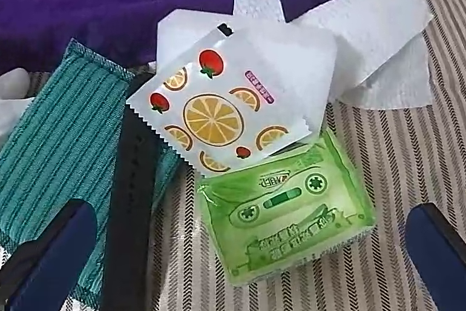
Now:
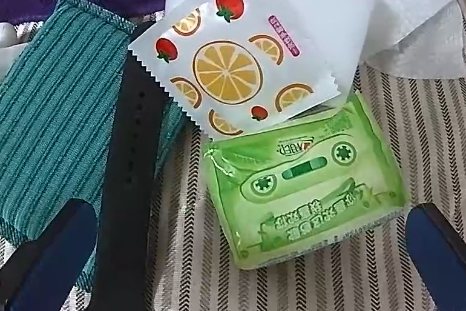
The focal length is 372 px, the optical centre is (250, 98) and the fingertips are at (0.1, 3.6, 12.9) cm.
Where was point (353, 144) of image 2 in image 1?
[324, 175]
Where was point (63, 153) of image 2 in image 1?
[75, 190]
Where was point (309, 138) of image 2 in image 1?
[286, 171]
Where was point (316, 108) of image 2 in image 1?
[291, 146]
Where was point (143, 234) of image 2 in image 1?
[144, 258]
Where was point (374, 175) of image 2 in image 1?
[344, 200]
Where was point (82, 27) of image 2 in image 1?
[88, 77]
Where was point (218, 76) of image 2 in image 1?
[205, 123]
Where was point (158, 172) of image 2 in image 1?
[157, 206]
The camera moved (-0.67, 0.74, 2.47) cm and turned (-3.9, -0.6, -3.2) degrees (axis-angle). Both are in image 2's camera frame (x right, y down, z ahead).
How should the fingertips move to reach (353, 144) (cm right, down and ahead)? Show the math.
In image 1: (324, 175)
Lens distortion: small
Corrected for the turn = (324, 175) rotated by (3.9, 0.6, 3.2) degrees = (323, 153)
Disparity in x = 323 - 353 = -30 px
Pixels from centre = 323 - 250 = 73 px
Depth = (focal length · move right - pixels from centre · move ahead) / disparity = (372 · (-0.67) - 73 · 2.47) / (-30) = (-249.24 - 180.31) / (-30) = -429.55 / (-30) = 14.3 cm
Right of the camera = (x - centre x) · depth / focal length = (353 - 250) · 14.3 / 372 = 4.0 cm
Down from the camera = (y - centre y) · depth / focal length = (144 - 98) · 14.3 / 372 = 1.8 cm
Offset = (right, down, depth) - fingertips = (4.0, 1.8, 14.3) - (0.1, 3.6, 12.9) = (3.9, -1.8, 1.4) cm
If I closed now, would that point be between the fingertips? no
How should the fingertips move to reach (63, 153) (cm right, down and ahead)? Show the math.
In image 1: (75, 190)
Lens distortion: too large to triangulate
Depth by eye ≈ 14.6 cm
Right of the camera ≈ -8.1 cm
Down from the camera ≈ 2.4 cm
Offset = (right, down, depth) - fingertips = (-8.1, 2.4, 14.6) - (0.1, 3.6, 12.9) = (-8.2, -1.2, 1.7) cm
If I closed now, would that point be between the fingertips? no
